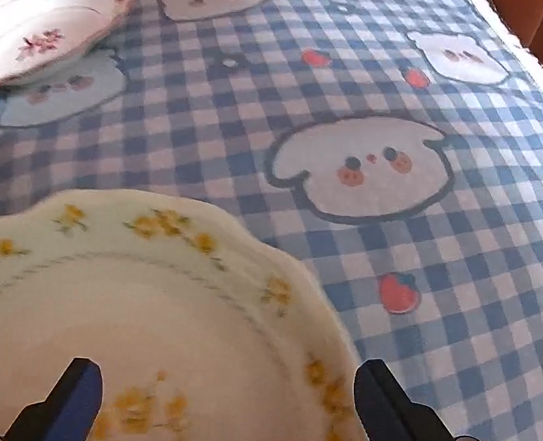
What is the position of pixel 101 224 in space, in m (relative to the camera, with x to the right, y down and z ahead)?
(-0.074, 0.001, 0.164)

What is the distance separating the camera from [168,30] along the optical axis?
295 mm

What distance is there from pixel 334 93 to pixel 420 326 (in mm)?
162

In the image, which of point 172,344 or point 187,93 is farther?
point 187,93

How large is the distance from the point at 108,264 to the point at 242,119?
124 mm

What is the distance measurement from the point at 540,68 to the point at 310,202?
0.331 meters

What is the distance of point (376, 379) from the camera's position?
0.095 m

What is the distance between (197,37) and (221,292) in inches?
8.67

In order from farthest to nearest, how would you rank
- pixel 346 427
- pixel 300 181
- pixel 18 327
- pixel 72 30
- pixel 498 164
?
1. pixel 72 30
2. pixel 498 164
3. pixel 300 181
4. pixel 18 327
5. pixel 346 427

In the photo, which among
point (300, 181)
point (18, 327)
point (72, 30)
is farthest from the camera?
point (72, 30)

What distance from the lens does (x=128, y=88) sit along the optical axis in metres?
0.253

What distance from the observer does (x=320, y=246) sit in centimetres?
20.0

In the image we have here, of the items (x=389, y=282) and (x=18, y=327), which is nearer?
(x=18, y=327)

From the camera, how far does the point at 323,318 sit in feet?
0.472

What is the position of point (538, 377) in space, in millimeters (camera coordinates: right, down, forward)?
(151, 81, 172)

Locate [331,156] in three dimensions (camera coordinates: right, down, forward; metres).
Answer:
(0.036, -0.038, 0.232)

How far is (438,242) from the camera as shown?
0.684 feet

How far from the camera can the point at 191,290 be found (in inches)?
6.47

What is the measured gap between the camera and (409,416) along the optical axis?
8.1cm

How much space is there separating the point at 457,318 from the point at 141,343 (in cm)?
15.5

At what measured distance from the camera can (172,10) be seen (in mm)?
313

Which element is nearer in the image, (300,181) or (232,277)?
(232,277)

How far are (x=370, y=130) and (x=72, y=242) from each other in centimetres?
18.6
